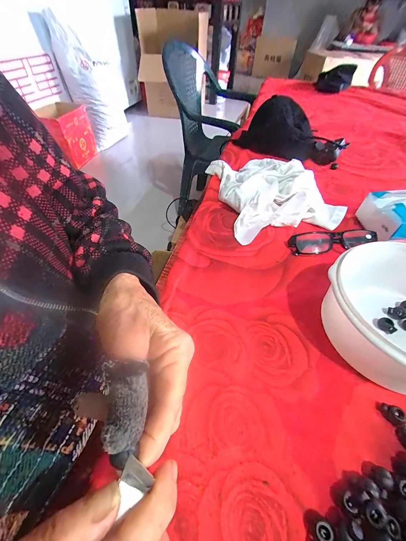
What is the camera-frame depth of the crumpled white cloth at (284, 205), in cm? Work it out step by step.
Edge pixels: (206, 170), (346, 211)
Physical span across the view ≈ 29.7 cm
Span in the image = √((346 - 206)² + (211 - 170)²) = 146 px
Focal length ≈ 230 px
Distance = focal length × physical span / span in the image = 230 × 29.7 / 146 = 46.8 cm
